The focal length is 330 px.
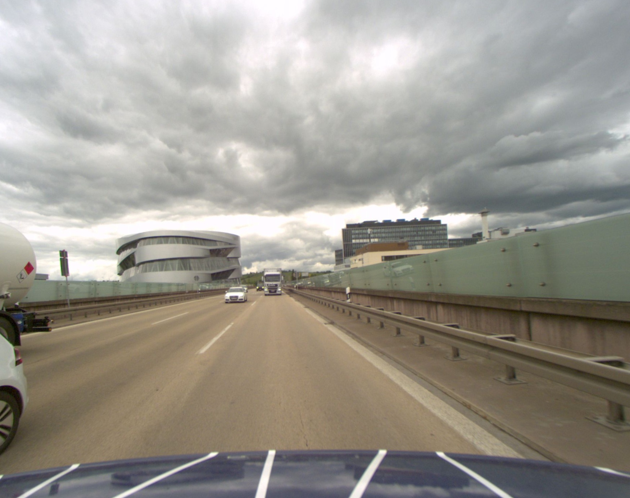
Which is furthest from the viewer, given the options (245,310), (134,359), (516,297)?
(245,310)

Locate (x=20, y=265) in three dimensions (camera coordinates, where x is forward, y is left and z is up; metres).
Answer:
(7.05, 7.15, -0.37)

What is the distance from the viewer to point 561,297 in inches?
200

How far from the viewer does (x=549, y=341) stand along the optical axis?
5193 mm

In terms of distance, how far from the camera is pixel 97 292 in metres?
18.6

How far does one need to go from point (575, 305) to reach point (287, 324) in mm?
9779

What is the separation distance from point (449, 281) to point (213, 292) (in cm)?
4628

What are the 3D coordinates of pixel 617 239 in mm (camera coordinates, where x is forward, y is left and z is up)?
(4312, -3414, 63)

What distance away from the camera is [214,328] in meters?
11.9

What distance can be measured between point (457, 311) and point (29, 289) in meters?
10.3

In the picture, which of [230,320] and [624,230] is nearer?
[624,230]

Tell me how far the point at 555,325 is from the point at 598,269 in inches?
37.2

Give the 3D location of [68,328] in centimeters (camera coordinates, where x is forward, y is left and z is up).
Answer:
(1281, 1089, -343)

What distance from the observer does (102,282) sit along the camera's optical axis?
19127mm

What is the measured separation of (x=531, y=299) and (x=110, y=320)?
17604 millimetres

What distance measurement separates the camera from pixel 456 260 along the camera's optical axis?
24.9 feet

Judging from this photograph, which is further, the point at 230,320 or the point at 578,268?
the point at 230,320

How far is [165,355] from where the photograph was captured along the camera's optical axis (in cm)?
733

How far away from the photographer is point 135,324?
13726 mm

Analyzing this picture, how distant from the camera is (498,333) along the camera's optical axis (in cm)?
631

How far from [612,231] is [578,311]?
1.13 m

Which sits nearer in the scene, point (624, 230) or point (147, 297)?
point (624, 230)

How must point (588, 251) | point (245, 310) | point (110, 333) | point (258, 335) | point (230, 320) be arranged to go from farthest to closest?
point (245, 310) > point (230, 320) > point (110, 333) > point (258, 335) > point (588, 251)
